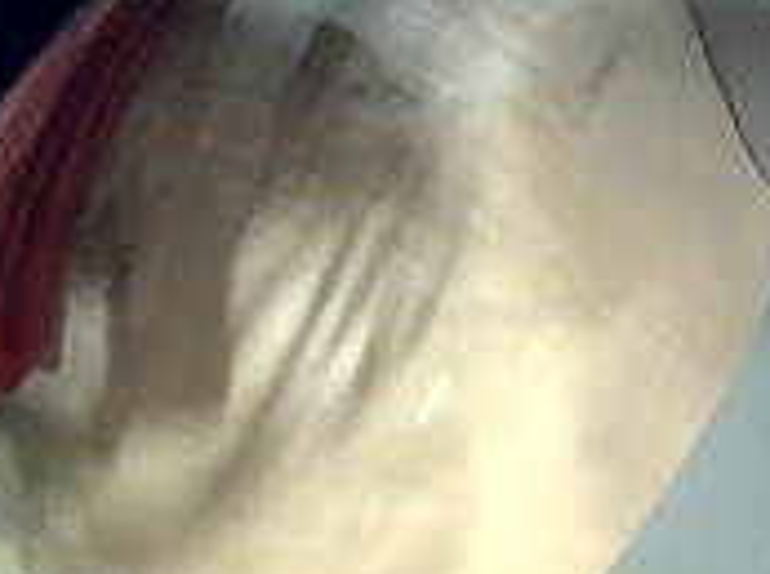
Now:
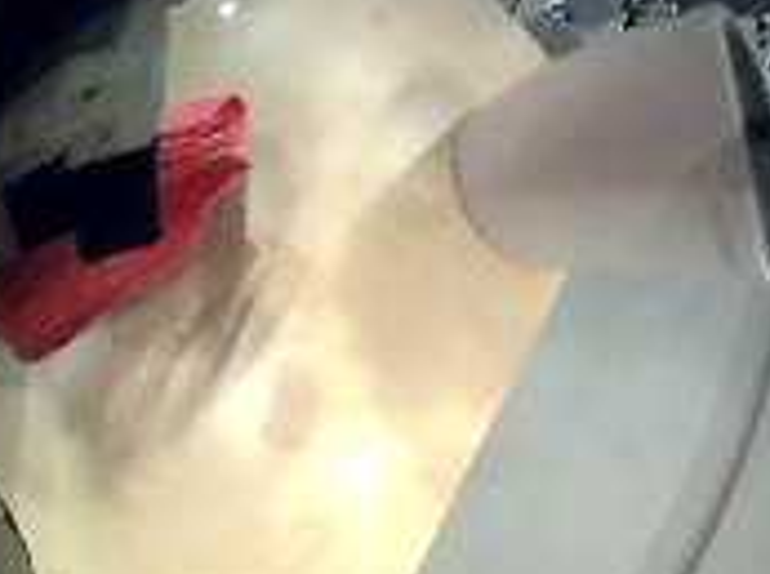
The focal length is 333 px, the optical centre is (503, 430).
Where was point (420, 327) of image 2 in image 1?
[662, 256]
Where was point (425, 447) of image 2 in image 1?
[625, 472]
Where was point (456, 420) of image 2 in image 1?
[673, 427]
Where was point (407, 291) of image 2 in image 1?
[648, 180]
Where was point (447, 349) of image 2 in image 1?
[689, 304]
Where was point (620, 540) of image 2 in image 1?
[753, 549]
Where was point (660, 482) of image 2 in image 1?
out of view
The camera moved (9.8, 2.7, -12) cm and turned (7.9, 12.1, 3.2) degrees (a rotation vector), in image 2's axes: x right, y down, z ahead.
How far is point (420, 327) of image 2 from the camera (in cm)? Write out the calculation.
Same point in image 1: (662, 256)
Lens distortion: too large to triangulate
Depth by eye ≈ 25.3 cm
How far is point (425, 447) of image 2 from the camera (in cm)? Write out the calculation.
Same point in image 1: (625, 472)
Lens distortion: small
Without the rotation = (625, 472) rotated by (-7.9, -12.1, -3.2) degrees = (555, 511)
Parallax in x = 555 - 425 = 130 px
Pixels from centre = 555 - 503 = 52 px
Depth = (focal length × move right - pixels from centre × move ahead) / parallax = (333 × 9.8 - 52 × (-12)) / 130 = (3263.4 - (-624)) / 130 = 3887.4 / 130 = 29.9 cm
